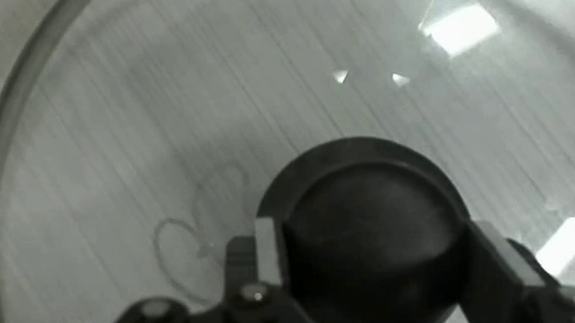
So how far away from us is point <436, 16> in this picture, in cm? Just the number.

23.0

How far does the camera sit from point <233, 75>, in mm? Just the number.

228

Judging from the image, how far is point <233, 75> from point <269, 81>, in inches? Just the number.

0.5

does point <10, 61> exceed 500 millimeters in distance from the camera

no

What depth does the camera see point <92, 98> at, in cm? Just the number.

22.9

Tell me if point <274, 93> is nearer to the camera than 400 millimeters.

yes

